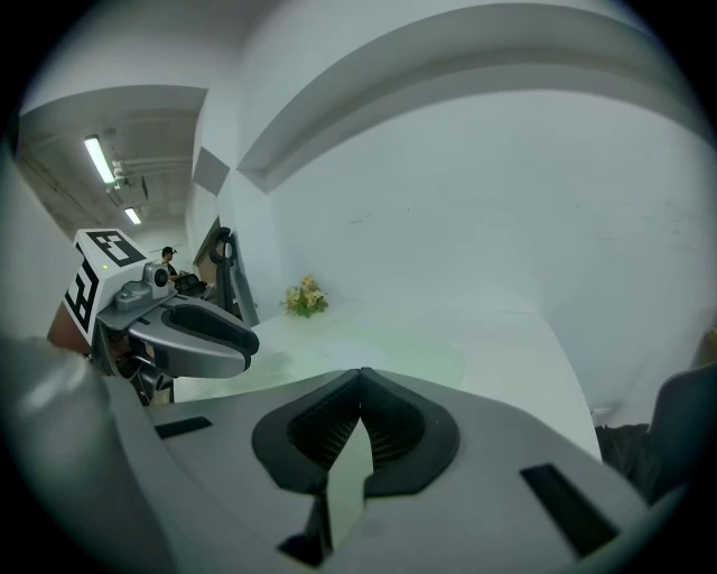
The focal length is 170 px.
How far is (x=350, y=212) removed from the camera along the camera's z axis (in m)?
0.540

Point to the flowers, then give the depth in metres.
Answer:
(304, 296), 0.579 metres

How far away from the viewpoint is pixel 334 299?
0.677 m

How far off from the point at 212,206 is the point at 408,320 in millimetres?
1839

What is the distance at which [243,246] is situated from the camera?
0.735 m

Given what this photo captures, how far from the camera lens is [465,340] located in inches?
11.82

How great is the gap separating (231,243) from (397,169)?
0.866m

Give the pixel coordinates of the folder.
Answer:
(433,357)

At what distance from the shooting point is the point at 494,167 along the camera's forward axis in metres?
0.279

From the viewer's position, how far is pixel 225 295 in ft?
1.918

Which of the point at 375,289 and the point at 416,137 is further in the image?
the point at 375,289

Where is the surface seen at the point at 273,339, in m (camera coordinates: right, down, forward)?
(-0.241, 0.145, 0.434)

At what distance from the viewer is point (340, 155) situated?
19.36 inches

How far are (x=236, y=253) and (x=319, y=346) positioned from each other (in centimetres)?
74.3

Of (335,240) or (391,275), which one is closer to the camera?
(391,275)

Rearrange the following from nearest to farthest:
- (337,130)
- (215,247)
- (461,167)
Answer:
(461,167), (337,130), (215,247)

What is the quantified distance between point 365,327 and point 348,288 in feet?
0.781

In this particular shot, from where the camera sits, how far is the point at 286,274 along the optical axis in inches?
34.45

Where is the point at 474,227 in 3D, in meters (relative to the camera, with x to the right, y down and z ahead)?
(0.274, -0.145, 0.352)
